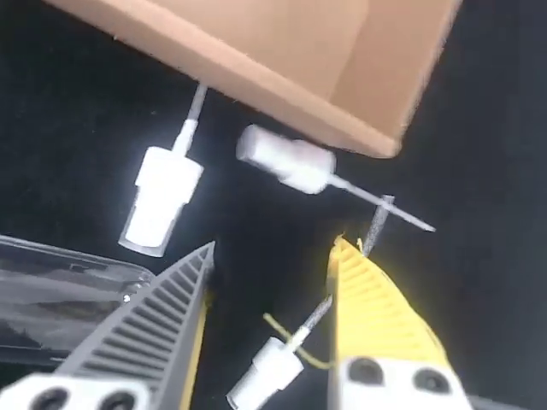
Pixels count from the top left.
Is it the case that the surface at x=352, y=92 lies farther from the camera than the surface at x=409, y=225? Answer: No
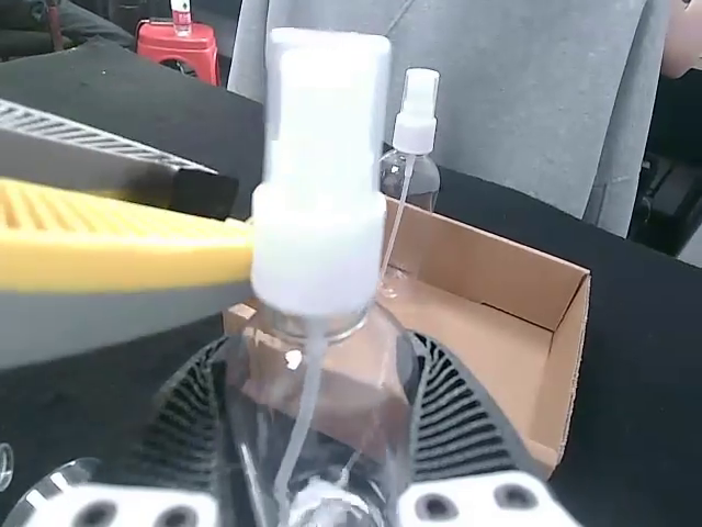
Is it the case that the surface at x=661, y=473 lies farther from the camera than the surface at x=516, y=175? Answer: No
